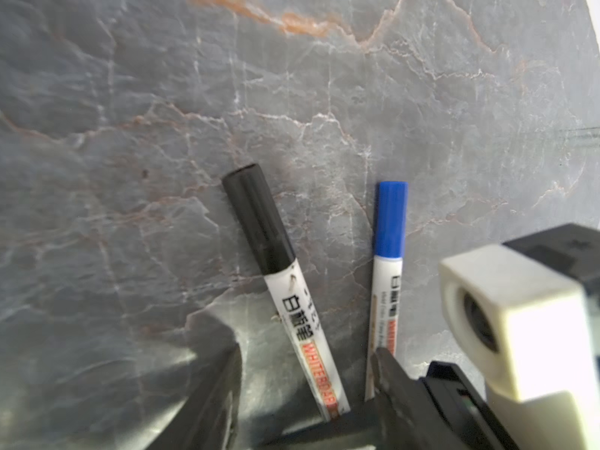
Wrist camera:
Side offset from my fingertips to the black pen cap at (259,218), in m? left by 0.013 meters
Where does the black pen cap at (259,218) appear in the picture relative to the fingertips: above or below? above
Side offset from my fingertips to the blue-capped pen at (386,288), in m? right by 0.044 meters
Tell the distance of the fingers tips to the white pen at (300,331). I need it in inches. 0.5 inches
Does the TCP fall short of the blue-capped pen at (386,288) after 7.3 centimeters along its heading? no
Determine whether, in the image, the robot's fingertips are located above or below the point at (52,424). above
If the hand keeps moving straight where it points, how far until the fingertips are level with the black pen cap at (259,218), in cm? 1.7 centimeters
